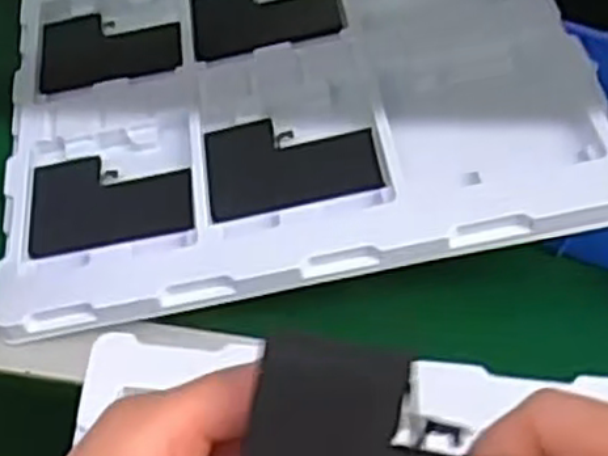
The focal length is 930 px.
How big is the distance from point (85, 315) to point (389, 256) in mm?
150

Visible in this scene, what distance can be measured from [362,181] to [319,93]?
0.213 ft

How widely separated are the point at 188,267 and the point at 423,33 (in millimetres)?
197

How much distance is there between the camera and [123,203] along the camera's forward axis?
0.59 metres

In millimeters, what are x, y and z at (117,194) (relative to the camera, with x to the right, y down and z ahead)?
(-121, -22, 594)

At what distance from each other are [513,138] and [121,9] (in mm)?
273

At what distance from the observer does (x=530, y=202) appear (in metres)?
0.44

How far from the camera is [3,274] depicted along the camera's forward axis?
46.5cm

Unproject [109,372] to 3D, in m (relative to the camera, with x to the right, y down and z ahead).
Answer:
(-0.076, 0.057, 0.358)

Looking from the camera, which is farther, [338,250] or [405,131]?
[405,131]

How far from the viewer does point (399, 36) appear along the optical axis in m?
0.54

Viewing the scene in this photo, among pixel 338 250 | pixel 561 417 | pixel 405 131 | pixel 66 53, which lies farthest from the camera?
pixel 66 53

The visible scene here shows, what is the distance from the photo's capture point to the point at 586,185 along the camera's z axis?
0.44 metres

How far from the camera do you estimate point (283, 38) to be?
555 millimetres

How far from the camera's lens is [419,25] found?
536 mm

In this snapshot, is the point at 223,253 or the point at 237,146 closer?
the point at 223,253

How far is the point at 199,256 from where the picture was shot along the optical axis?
1.504ft

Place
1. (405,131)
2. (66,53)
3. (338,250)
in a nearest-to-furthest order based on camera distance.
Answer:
(338,250)
(405,131)
(66,53)

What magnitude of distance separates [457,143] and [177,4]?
0.720 ft

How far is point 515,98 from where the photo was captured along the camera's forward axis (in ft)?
1.63

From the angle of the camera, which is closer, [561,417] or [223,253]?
[561,417]

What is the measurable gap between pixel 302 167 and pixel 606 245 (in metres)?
0.18

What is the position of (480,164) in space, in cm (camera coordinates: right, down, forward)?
(8.6, -3.1, 46.7)
